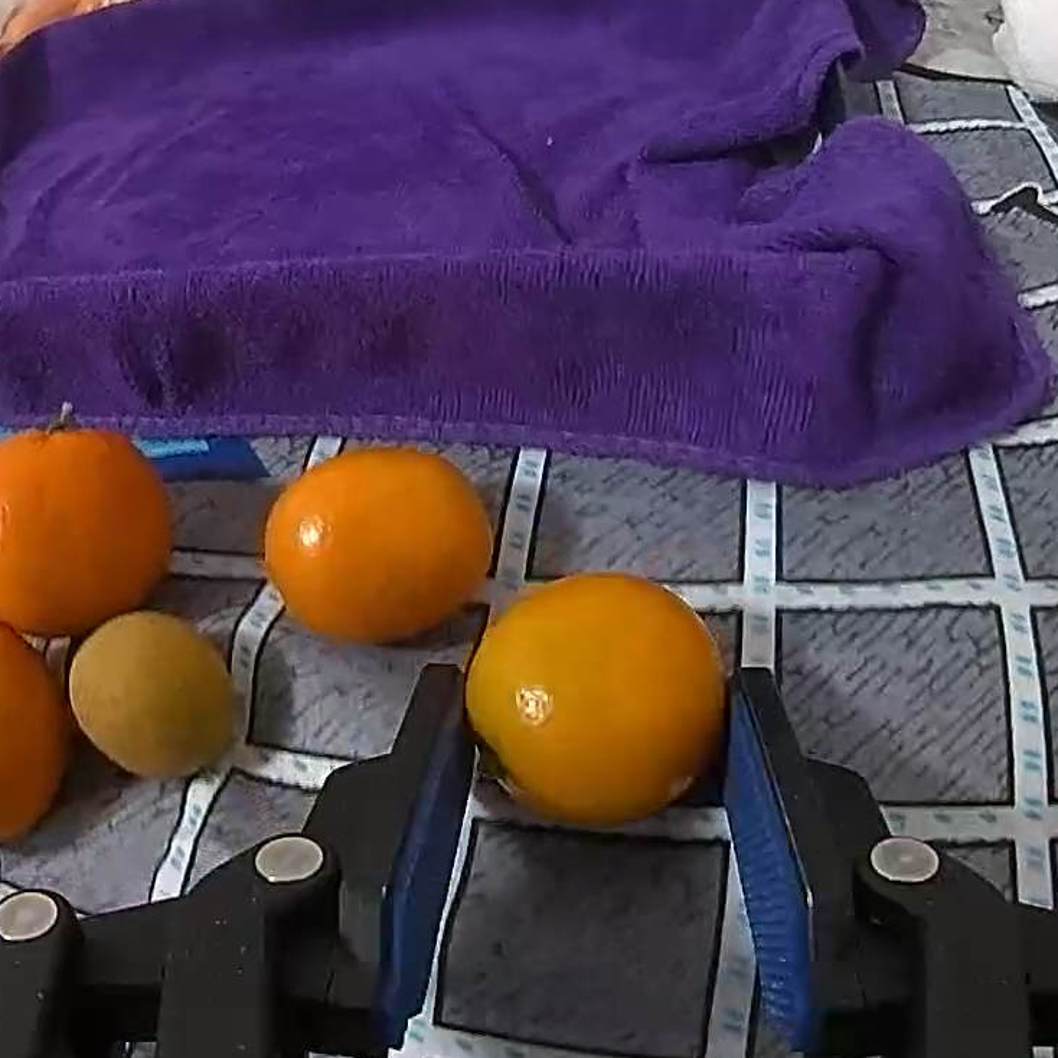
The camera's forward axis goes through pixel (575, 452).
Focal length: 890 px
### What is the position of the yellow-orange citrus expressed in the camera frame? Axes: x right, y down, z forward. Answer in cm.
(0.0, 2.6, 10.0)

